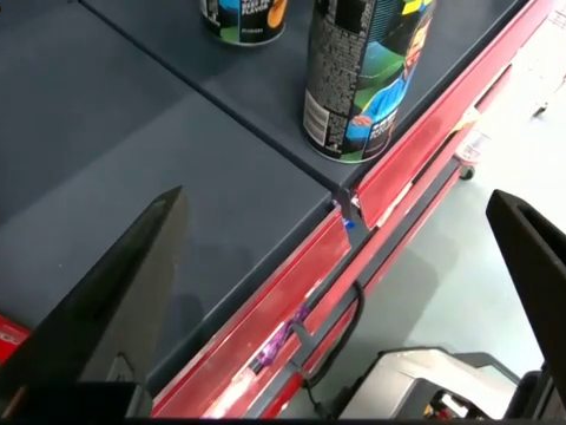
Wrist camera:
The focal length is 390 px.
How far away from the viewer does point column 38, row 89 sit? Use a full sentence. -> The distance from the camera to point column 38, row 89 is 30.1 centimeters.
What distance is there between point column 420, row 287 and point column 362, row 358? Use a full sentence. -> Point column 420, row 287 and point column 362, row 358 sit about 29.7 centimeters from each other.
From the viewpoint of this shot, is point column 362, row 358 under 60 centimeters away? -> no
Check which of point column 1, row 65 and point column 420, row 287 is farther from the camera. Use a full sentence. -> Seen from the camera, of point column 1, row 65 and point column 420, row 287 the further one is point column 420, row 287.
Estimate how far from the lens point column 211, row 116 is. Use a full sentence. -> Along the camera's viewing axis, point column 211, row 116 is 29.4 centimeters out.
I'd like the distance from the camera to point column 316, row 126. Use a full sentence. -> The z-distance from the camera to point column 316, row 126 is 25.7 centimeters.
